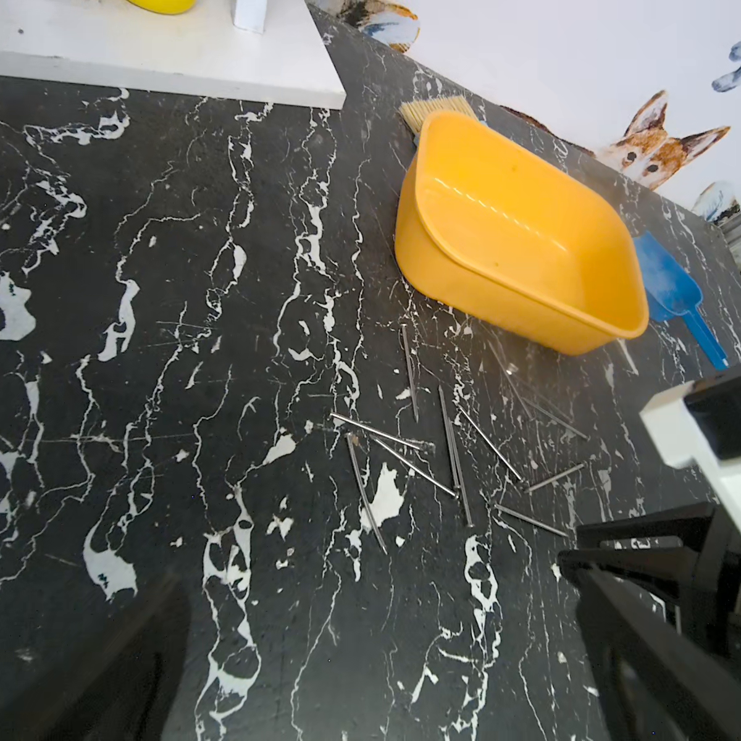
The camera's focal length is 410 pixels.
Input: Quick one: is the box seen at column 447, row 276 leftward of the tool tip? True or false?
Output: False
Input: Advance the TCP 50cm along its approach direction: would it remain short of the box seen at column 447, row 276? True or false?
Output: False
